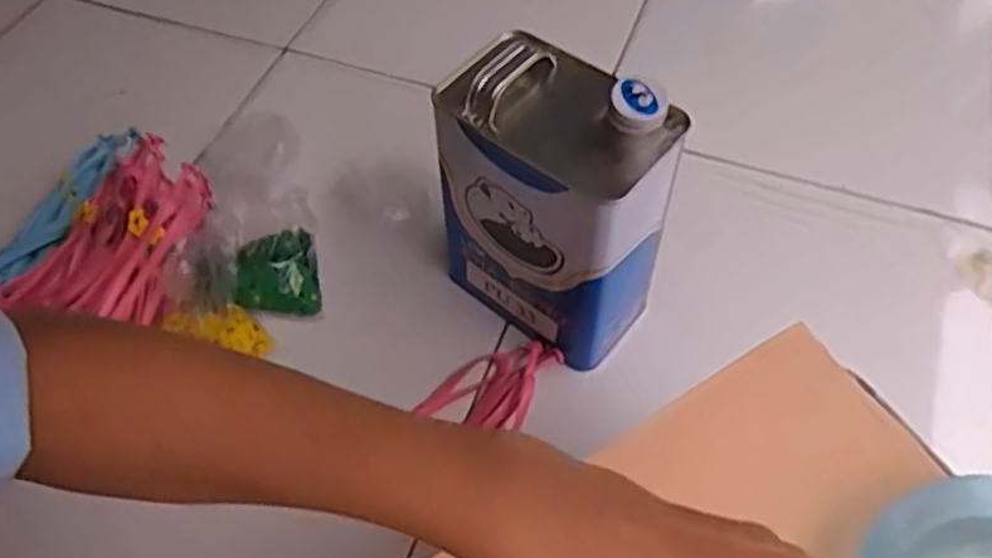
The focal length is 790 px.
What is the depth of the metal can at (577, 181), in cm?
64.1
